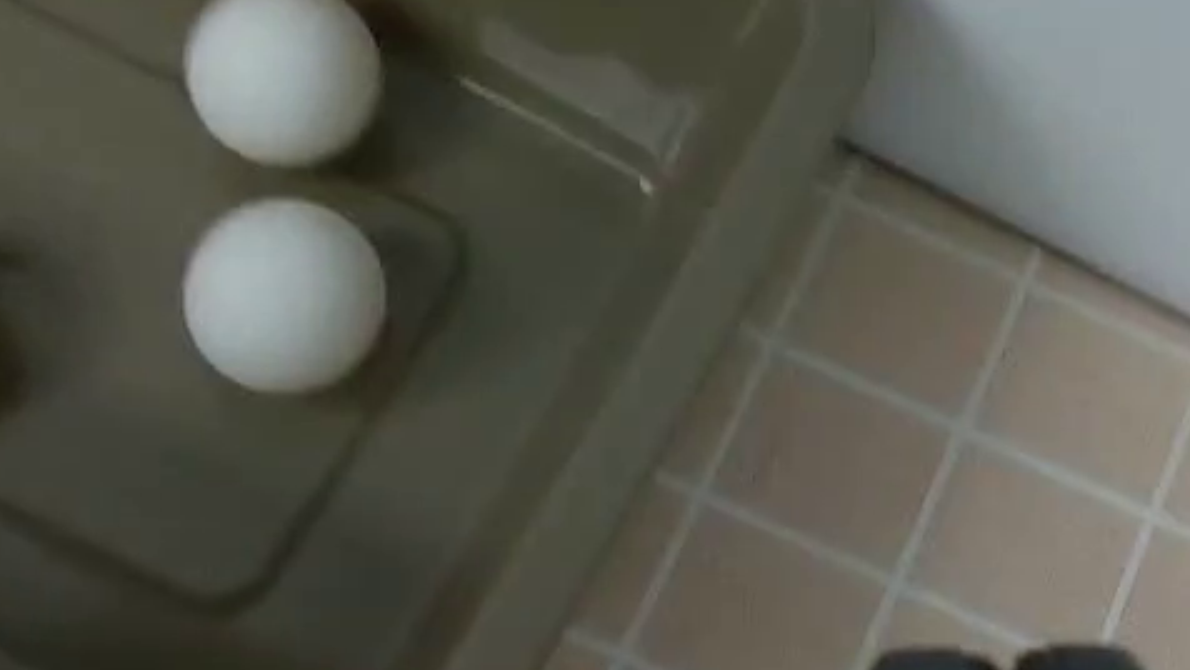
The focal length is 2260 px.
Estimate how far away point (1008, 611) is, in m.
0.502
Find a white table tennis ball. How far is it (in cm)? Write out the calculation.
Location: (286, 296)
Edges: (183, 296), (386, 296)
Apparent size = 386 − 183 = 203 px
True size ≈ 3.9 cm
Depth = focal length × true size ÷ apparent size = 2260 × 3.9 ÷ 203 = 43.4 cm
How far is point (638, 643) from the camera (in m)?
0.486
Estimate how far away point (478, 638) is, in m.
0.389
